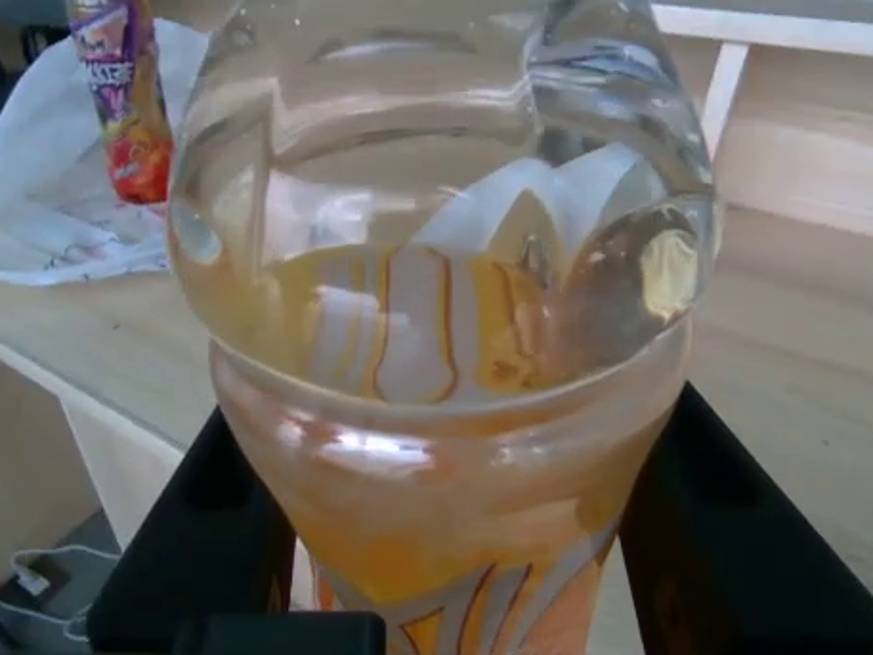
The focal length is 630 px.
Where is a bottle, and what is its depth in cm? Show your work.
Location: (136, 149)
Endpoints: (94, 104), (160, 94)
Size in the image = sqrt((160 - 94)^2 + (104 - 94)^2) = 67 px
Real size: about 5.6 cm
Distance from the camera = focal length * real size / size in the image = 630 * 5.6 / 67 = 52.7 cm
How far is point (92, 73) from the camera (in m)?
0.523
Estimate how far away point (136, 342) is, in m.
0.422
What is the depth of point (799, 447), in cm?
34.1
